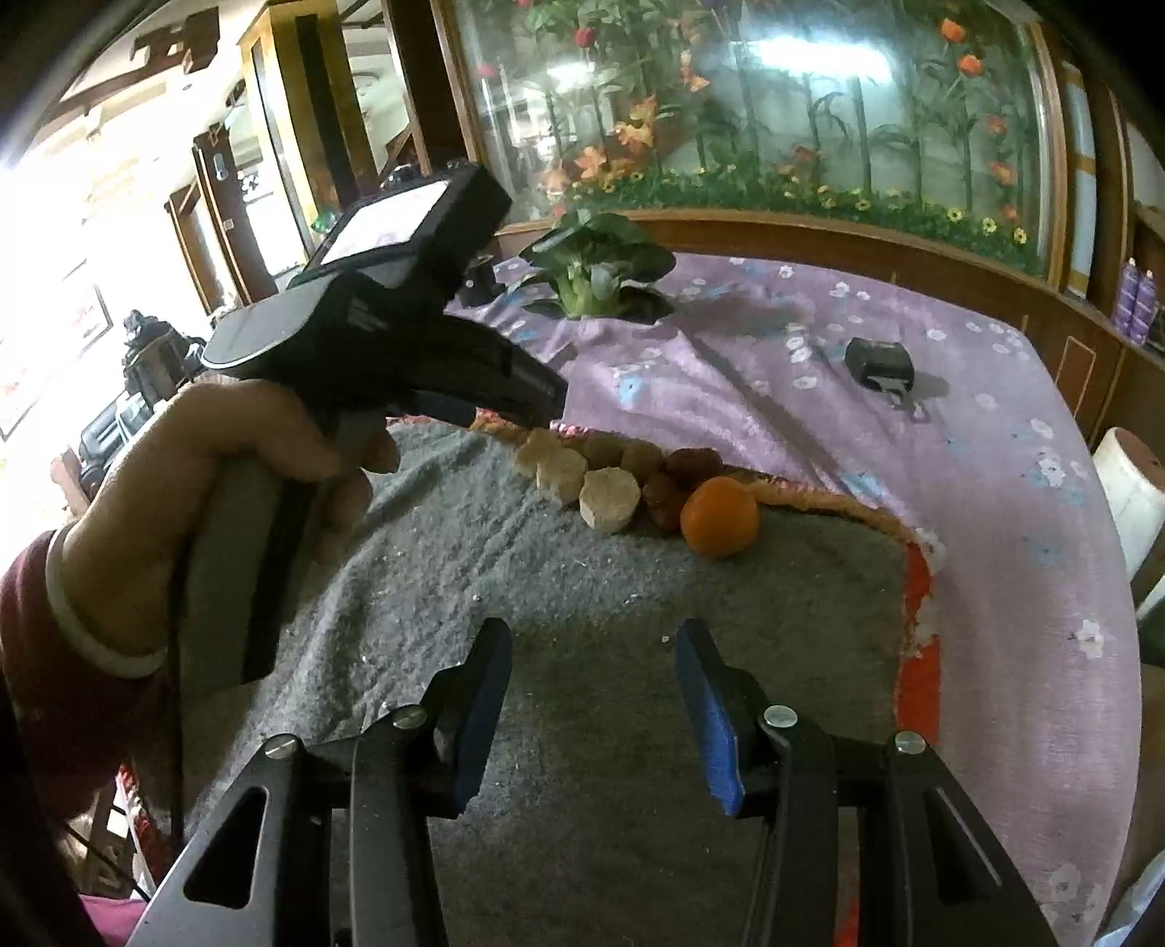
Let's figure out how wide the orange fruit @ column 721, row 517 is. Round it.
approximately 3 cm
